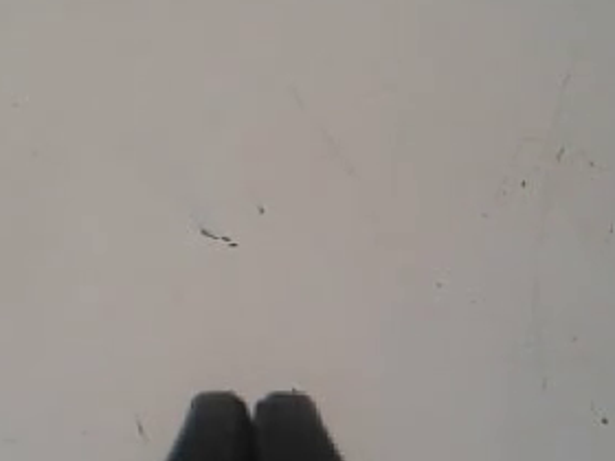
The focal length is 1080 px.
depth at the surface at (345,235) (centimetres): 31.4
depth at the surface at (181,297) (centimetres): 30.2
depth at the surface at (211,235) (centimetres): 31.9
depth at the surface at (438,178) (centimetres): 32.8
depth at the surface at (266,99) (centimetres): 36.1
